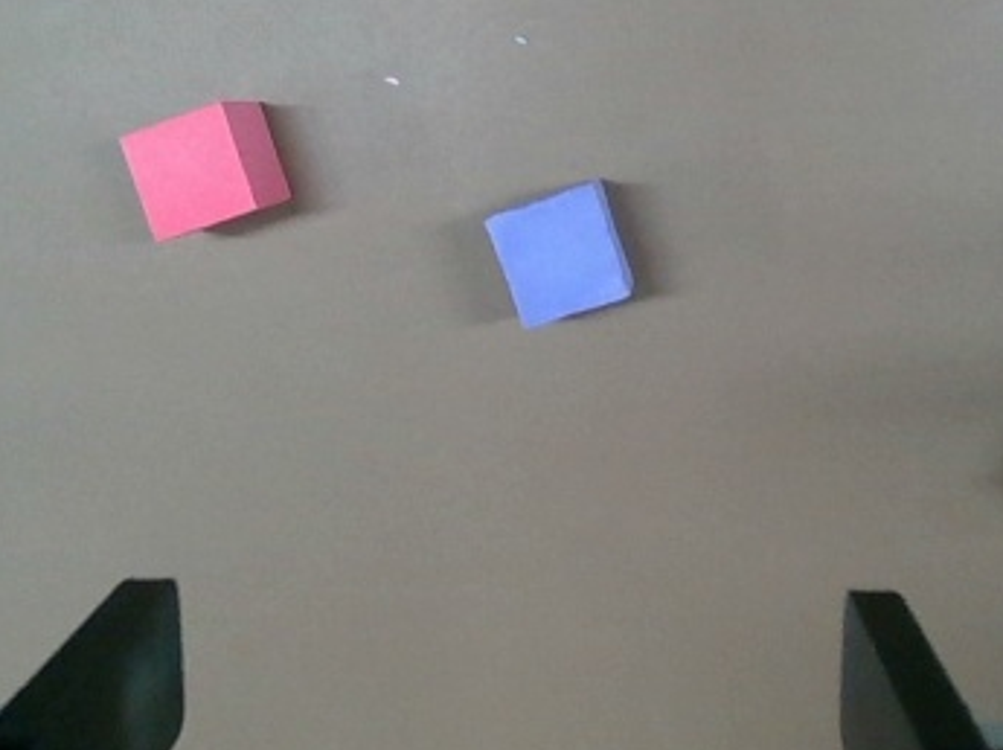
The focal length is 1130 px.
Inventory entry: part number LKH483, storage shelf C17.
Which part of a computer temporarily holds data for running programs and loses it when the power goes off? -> RAM
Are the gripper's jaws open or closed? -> Open
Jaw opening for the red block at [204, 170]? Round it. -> 8 centimetres
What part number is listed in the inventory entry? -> The part number listed is LKH483.
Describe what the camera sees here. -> A pink block and a blue block sit apart on a plain greyish-brown surface, with two tiny white specks near the top. The dark tips of a gripper show in the two bottom corners.
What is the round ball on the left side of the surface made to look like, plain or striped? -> It's a plain block, not a ball.
